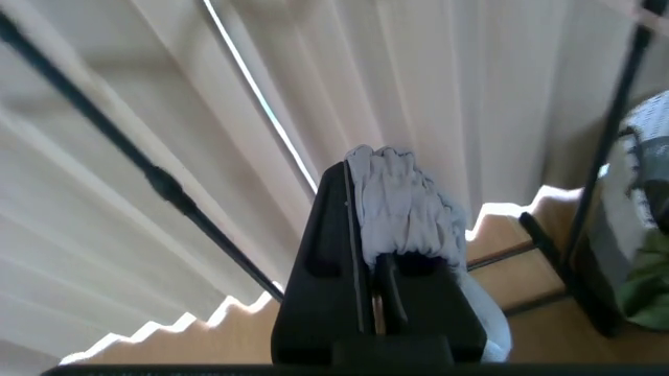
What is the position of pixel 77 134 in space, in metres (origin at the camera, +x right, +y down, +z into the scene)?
(-0.484, -0.101, 0.655)

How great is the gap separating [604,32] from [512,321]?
29.38 inches

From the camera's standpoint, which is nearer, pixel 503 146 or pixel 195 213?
pixel 195 213

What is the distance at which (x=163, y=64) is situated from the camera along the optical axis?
629 mm

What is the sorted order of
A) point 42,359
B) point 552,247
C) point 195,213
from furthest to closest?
point 42,359
point 552,247
point 195,213

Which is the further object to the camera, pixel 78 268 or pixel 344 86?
pixel 78 268

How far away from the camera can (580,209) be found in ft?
2.539

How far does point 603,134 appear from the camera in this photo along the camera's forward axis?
611mm

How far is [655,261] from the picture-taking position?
0.547 meters

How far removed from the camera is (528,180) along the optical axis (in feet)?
3.361

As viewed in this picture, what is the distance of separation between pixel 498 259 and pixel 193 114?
38.14 inches

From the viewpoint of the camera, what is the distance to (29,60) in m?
0.351

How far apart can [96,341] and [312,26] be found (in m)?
1.453

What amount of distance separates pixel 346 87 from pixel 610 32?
1.887 feet

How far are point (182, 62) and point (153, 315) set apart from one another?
0.987 meters

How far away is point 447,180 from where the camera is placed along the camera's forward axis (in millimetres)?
959

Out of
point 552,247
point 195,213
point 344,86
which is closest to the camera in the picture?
point 195,213

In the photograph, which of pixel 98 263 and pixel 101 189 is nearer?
pixel 101 189

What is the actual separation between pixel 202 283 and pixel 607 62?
1.262 metres

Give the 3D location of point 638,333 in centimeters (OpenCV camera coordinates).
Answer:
(76.9, 36.8, 84.2)

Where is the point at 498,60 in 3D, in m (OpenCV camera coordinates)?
(0.363, -0.274, 0.733)

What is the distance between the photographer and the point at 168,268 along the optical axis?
1031 millimetres

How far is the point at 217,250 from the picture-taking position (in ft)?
3.348
